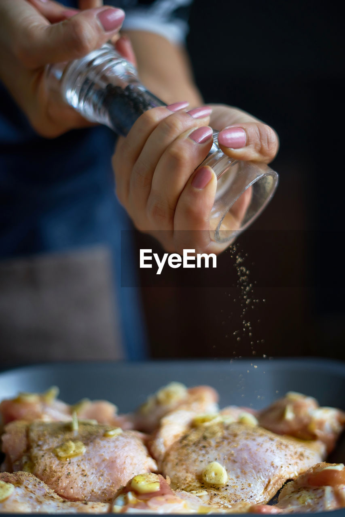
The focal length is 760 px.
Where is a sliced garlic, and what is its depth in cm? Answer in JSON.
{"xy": [70, 449], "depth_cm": 48.7}
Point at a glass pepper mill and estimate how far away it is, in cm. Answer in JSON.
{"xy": [131, 99], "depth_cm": 47.5}
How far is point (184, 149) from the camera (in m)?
0.444
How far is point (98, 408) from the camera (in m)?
0.606
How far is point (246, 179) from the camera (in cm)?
45.2
